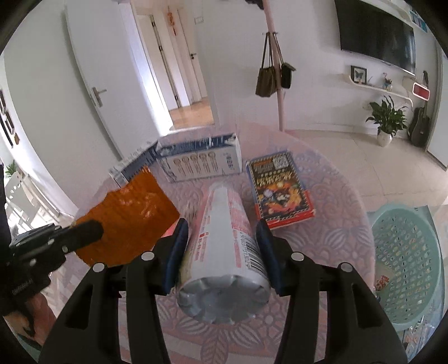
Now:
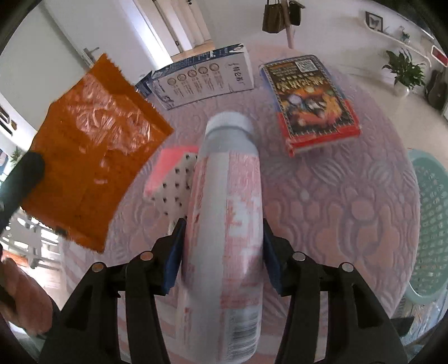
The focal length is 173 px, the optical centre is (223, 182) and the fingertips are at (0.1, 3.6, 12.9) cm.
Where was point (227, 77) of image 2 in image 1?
[221, 163]
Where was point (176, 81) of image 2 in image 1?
[181, 162]
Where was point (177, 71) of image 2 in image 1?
[182, 154]
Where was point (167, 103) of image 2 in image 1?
[171, 177]
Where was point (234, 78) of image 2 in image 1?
[226, 164]
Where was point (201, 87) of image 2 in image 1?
[199, 169]
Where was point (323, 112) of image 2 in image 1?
[287, 202]
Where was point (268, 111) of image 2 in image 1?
[250, 195]
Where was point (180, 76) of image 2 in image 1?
[184, 158]
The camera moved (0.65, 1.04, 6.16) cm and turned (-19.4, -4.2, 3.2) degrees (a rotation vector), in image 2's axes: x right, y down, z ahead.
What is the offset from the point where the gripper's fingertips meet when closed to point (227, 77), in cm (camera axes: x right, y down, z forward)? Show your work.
Match in image 1: (221, 163)
Lens distortion: too large to triangulate
Depth ≈ 18.0 cm
Right of the camera ≈ 0.4 cm
Down from the camera ≈ -12.5 cm
From the fingertips = (right, down, depth) - fingertips = (0.4, -12.5, 18.0) - (0.1, 3.6, 12.9) = (0.3, -16.1, 5.1) cm
Between the fingers? no
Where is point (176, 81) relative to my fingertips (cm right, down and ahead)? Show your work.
Match in image 1: (181, 162)
Lens distortion: too large to triangulate
Depth ≈ 18.4 cm
Right of the camera ≈ -5.9 cm
Down from the camera ≈ -12.5 cm
From the fingertips = (right, down, depth) - fingertips = (-5.9, -12.5, 18.4) - (0.1, 3.6, 12.9) = (-6.0, -16.1, 5.5) cm
Between the fingers? no
